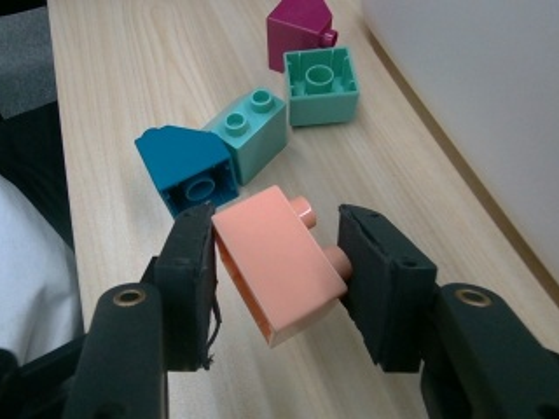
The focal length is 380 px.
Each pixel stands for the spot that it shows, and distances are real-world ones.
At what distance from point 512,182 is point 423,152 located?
0.145 ft

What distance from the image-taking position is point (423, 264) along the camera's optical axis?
75mm

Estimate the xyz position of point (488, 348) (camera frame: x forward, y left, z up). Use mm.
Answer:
(59, -31, -20)

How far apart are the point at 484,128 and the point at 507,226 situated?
43 millimetres

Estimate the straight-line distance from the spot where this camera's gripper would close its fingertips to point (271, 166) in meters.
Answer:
0.076

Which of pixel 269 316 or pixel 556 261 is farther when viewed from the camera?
pixel 556 261

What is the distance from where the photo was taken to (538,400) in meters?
0.050

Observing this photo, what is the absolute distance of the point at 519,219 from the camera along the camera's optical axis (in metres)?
0.151

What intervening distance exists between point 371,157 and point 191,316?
0.441 feet

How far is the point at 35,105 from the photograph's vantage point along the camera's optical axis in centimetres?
105.2

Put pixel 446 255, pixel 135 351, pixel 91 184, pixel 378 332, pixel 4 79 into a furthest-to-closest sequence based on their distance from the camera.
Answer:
pixel 4 79 > pixel 91 184 > pixel 446 255 > pixel 378 332 > pixel 135 351

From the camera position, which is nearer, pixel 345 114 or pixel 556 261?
pixel 556 261

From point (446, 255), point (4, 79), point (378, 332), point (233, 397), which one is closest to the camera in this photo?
point (378, 332)

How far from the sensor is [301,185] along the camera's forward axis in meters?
0.178

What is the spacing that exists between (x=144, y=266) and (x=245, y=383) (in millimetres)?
65

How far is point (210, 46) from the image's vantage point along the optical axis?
0.226 m

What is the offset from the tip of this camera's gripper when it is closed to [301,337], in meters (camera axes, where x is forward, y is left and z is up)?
(0.033, -0.010, -0.040)

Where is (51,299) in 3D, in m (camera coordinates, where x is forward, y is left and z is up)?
(0.190, 0.122, -0.048)

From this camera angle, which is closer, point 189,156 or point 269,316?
point 269,316

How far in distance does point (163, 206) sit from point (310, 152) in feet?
0.246

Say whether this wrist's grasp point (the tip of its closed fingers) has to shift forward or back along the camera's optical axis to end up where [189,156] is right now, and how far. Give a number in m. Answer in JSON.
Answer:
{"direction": "forward", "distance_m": 0.036}

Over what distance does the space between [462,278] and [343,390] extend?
64mm

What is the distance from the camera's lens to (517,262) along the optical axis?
15.9 centimetres

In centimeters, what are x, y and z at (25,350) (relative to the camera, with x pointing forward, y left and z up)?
(17.4, 12.5, -6.9)

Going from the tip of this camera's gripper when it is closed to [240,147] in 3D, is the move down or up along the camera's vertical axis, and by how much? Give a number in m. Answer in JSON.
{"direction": "up", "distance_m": 0.034}

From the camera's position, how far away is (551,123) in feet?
0.405

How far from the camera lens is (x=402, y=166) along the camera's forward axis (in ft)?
0.593
